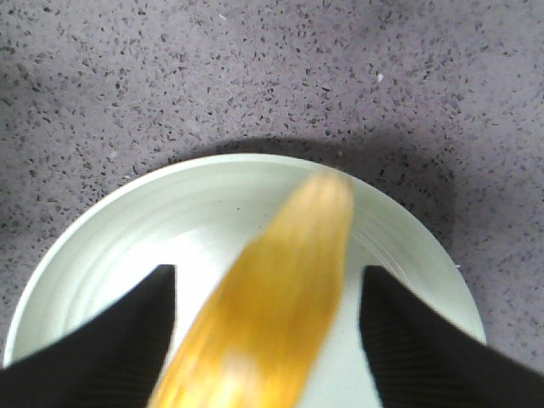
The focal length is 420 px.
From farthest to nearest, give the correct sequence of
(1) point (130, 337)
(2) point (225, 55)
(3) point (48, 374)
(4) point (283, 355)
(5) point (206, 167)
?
(2) point (225, 55) > (5) point (206, 167) > (4) point (283, 355) > (1) point (130, 337) > (3) point (48, 374)

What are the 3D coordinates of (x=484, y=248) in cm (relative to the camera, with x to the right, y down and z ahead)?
(9.4, 2.5, 19.0)

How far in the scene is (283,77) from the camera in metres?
0.180

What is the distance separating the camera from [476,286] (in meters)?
0.192

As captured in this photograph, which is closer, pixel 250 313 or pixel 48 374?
pixel 48 374

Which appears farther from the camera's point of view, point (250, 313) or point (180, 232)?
point (180, 232)

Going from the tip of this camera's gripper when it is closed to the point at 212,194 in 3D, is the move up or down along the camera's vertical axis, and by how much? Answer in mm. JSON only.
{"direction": "up", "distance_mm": 29}

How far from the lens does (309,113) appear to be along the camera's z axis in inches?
7.15

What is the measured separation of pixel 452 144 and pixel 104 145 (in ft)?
0.495

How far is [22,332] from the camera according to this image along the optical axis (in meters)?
0.167

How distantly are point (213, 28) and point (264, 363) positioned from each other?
0.436ft

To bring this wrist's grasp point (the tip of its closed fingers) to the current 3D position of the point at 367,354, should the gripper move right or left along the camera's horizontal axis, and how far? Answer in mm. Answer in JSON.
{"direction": "right", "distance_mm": 27}

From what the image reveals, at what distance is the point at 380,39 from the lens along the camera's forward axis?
182 millimetres

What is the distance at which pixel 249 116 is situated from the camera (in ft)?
0.594

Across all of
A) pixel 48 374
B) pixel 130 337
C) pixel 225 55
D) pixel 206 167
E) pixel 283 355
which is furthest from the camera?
pixel 225 55

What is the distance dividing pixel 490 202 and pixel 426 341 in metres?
0.123

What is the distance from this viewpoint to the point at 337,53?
0.181 metres

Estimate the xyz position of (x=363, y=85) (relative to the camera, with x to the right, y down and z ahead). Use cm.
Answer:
(3.9, -4.6, 18.2)

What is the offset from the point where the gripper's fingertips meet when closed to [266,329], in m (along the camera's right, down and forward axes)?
(-0.002, 0.012, 0.010)

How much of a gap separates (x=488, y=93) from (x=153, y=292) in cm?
16.2

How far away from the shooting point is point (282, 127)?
7.15 inches

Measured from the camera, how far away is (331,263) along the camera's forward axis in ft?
0.464

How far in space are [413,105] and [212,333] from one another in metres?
0.125

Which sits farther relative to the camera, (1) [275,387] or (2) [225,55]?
(2) [225,55]

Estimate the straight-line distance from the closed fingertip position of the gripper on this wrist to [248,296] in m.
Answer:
0.014

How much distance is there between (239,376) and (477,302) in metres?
0.120

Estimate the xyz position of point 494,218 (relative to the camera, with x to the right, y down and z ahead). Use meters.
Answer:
(0.099, 0.012, 0.190)
